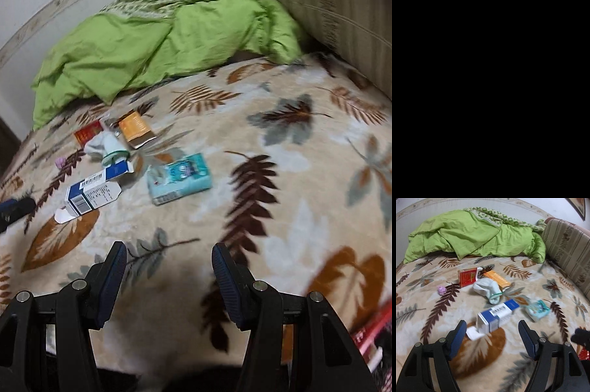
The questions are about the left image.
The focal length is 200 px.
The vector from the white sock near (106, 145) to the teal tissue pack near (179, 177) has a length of 6in.
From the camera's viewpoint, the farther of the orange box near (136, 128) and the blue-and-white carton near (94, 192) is the orange box.
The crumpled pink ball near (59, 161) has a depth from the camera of 16in.
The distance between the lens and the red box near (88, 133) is 15in.
